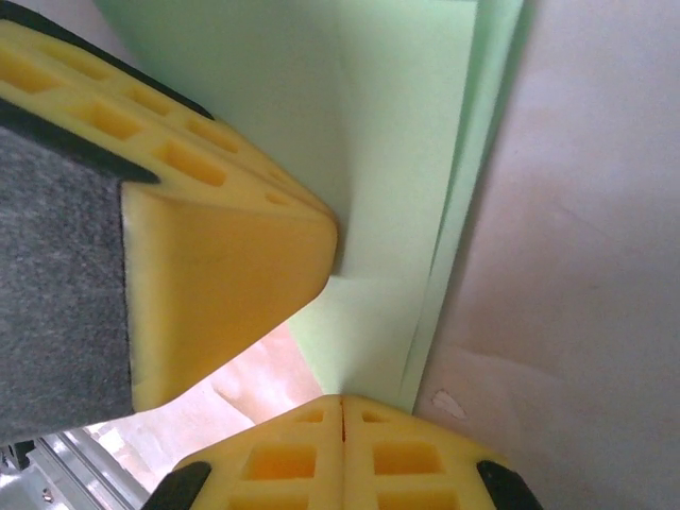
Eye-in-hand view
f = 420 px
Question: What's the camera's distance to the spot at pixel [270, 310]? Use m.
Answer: 0.070 meters

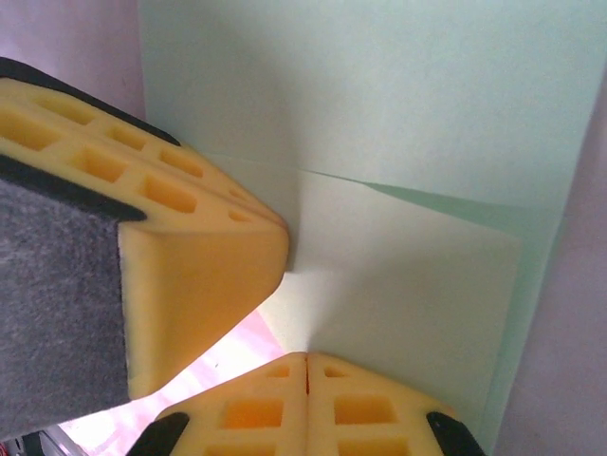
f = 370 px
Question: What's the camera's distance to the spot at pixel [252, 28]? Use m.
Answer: 0.077 meters

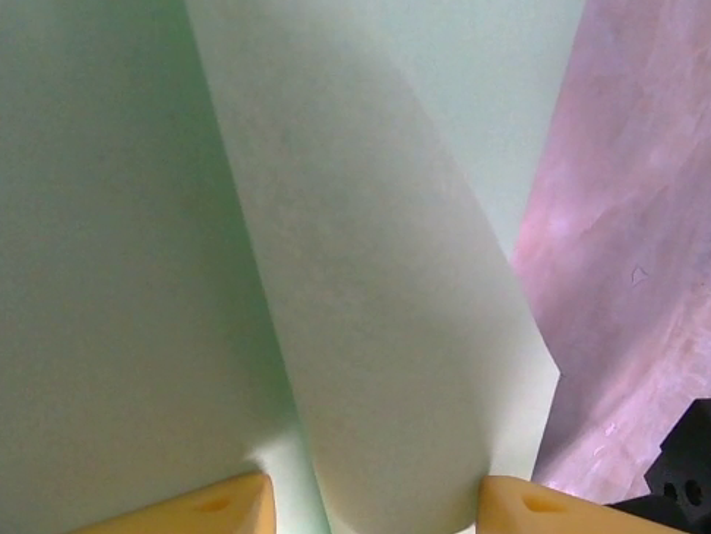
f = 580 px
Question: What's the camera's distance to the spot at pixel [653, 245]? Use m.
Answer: 0.190 meters

